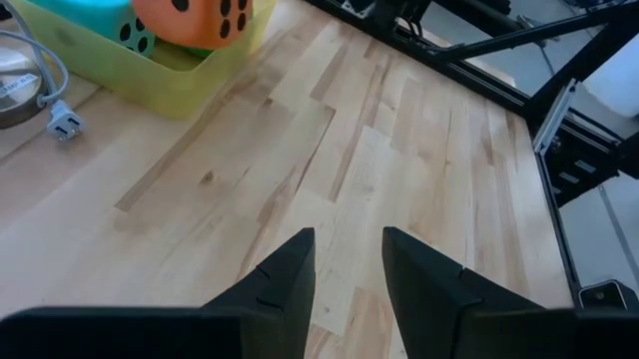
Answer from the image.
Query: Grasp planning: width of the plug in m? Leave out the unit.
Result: 0.027
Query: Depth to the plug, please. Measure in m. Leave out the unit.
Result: 0.275
